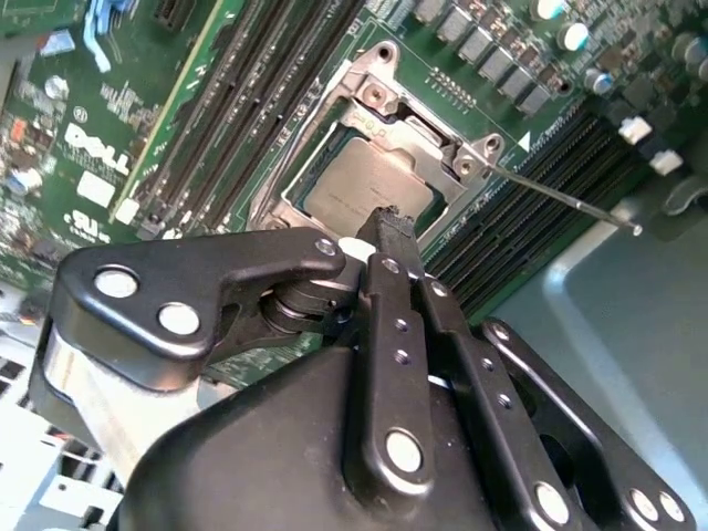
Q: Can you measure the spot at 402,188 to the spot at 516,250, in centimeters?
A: around 6.5 cm
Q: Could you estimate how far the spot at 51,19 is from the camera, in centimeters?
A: around 12.3 cm
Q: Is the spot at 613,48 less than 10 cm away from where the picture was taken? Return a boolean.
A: false
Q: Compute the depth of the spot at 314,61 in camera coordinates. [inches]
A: around 6.2 in
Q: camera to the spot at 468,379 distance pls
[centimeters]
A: around 8.8 cm
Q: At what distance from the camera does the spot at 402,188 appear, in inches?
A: around 7.0 in
